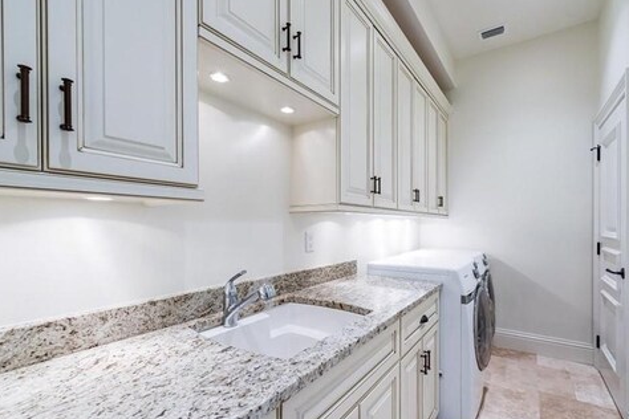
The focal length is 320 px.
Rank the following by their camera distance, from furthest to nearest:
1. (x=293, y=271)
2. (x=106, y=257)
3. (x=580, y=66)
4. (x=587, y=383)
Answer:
(x=580, y=66), (x=587, y=383), (x=293, y=271), (x=106, y=257)

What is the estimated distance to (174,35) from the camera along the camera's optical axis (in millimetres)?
911

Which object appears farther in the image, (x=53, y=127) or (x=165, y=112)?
(x=165, y=112)

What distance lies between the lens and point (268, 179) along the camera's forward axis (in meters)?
1.60

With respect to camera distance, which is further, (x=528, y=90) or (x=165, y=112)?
(x=528, y=90)

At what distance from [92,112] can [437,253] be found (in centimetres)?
261

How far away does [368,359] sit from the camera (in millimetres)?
1078

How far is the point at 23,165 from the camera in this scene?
67 centimetres

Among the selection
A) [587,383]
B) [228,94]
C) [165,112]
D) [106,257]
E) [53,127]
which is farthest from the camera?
[587,383]

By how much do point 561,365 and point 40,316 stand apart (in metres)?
3.44

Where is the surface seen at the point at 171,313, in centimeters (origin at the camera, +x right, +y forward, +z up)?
(-48, 116, -37)

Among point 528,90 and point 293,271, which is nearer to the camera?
point 293,271

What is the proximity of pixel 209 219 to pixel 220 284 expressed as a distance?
0.88 feet

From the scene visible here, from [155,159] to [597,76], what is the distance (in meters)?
3.43

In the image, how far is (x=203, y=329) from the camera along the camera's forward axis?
1.17 m

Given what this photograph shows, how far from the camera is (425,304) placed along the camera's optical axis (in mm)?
1608

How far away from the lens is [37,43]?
0.70 m

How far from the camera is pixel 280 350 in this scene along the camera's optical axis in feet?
4.33

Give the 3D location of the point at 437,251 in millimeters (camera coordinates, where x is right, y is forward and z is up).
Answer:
(1231, 2997, -419)

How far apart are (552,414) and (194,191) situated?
2516 millimetres

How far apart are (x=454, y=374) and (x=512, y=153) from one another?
2224 mm

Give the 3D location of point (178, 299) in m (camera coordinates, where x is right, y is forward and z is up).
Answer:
(-0.47, 1.18, -0.32)

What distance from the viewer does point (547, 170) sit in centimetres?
273
